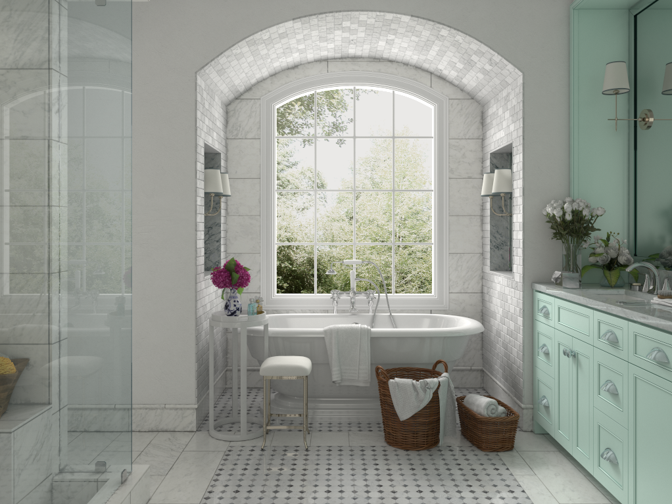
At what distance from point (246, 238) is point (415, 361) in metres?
2.05

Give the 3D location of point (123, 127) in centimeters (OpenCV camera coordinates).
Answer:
(-114, -67, 310)

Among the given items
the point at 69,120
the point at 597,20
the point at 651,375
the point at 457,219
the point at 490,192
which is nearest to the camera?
the point at 69,120

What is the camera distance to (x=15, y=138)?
6.76ft

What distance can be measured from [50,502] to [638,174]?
417cm

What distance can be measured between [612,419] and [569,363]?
0.60 m

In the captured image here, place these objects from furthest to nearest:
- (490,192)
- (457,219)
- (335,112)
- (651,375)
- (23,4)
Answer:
(335,112)
(457,219)
(490,192)
(651,375)
(23,4)

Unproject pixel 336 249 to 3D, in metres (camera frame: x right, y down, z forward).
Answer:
(0.02, -0.05, 10.77)

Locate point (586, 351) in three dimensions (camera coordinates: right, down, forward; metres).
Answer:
(1.50, 0.60, 3.52)

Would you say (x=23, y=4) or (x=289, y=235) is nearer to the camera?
(x=23, y=4)

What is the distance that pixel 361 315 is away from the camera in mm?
5416

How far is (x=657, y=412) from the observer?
2.77m

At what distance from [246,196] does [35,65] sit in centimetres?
348

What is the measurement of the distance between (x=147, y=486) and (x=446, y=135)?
396 cm

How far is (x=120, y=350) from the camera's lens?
311cm

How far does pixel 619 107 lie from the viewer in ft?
14.3

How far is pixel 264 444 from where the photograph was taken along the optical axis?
416 cm

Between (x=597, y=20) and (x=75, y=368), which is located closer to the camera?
(x=75, y=368)

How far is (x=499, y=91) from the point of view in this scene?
5014mm

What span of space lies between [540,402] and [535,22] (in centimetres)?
284

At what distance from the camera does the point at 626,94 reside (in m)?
4.35

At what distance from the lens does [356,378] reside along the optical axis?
179 inches

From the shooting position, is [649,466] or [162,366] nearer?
[649,466]
